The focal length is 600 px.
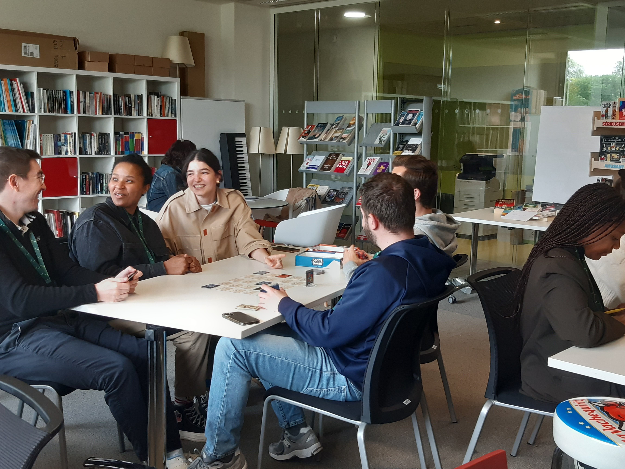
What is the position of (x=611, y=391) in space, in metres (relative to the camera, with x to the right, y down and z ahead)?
(1.00, 0.52, 1.99)

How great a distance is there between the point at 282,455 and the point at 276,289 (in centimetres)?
80

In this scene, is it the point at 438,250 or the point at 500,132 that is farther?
the point at 500,132

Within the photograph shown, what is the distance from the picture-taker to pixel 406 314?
1.95 metres

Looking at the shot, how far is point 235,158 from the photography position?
7.58 m

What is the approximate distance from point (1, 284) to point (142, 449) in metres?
0.83

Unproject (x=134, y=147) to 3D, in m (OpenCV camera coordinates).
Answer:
(-1.99, -0.98, 6.68)

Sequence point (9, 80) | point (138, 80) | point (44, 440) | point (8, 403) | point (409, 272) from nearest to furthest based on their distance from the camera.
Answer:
point (44, 440) → point (409, 272) → point (8, 403) → point (9, 80) → point (138, 80)

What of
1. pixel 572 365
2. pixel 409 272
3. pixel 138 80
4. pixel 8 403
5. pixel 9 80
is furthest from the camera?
pixel 138 80

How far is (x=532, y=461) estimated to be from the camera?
8.75 ft

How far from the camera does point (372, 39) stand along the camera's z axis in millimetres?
7207

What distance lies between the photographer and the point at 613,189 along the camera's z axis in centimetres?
215

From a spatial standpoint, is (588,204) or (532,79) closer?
(588,204)

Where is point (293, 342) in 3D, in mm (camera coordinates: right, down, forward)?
(-69, 401, 2232)

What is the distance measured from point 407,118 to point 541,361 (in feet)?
14.7

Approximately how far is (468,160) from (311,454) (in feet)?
14.6

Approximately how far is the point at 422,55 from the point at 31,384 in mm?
5545

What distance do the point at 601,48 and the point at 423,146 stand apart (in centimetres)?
182

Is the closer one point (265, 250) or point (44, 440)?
point (44, 440)

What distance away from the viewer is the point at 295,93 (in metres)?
8.04

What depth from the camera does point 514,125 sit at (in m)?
6.01

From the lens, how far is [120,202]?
289 centimetres

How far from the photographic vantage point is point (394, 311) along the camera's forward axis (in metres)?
1.89
